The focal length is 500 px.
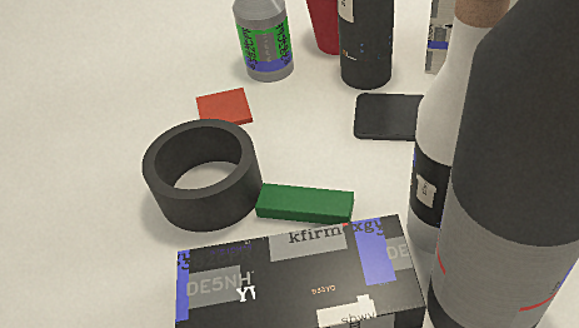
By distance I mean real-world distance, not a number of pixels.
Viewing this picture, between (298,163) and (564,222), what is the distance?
1.030 ft

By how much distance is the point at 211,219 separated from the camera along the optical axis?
45.5cm

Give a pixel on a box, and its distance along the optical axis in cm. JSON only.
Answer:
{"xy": [294, 293], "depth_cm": 37.2}

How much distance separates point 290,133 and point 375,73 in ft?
0.39

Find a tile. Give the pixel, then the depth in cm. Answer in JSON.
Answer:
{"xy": [225, 107], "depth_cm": 57.1}

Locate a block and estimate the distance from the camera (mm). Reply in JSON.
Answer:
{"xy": [304, 204], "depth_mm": 455}

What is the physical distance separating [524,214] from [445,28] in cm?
35.7

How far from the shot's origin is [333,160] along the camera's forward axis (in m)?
0.51

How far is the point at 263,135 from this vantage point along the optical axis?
544 millimetres

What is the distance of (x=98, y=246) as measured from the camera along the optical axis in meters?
0.47

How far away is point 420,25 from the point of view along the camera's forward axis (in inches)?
25.62

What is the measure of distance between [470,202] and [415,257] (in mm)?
180

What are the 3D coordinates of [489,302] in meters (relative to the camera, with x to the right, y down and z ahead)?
(0.124, 0.086, 0.294)

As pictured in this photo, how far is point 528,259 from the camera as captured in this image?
25.0 centimetres

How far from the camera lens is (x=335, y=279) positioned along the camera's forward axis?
37.5 centimetres

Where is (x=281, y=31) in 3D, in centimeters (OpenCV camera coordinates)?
(-0.6, -14.3, 56.4)

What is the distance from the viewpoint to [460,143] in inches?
9.78
